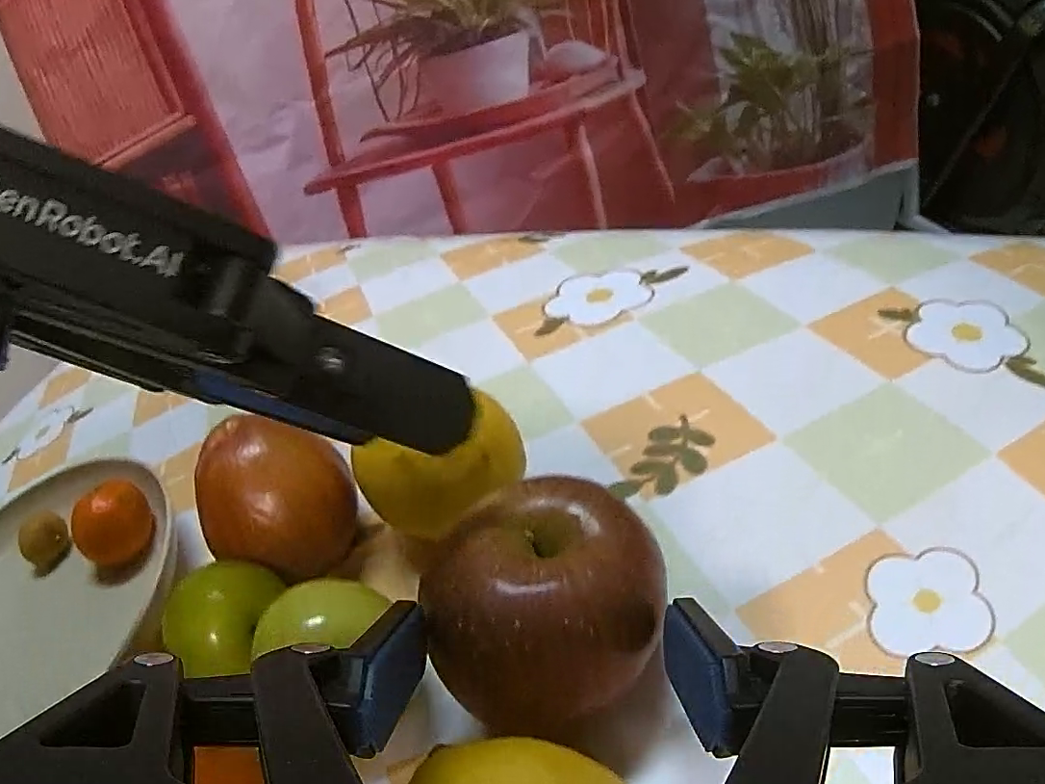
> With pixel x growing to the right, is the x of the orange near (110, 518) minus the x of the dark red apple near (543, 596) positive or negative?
Negative
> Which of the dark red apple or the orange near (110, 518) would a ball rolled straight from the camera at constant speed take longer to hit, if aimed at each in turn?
The orange
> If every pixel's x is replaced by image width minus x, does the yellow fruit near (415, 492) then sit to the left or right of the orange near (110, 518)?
Left
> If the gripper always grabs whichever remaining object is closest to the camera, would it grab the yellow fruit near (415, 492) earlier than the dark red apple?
No
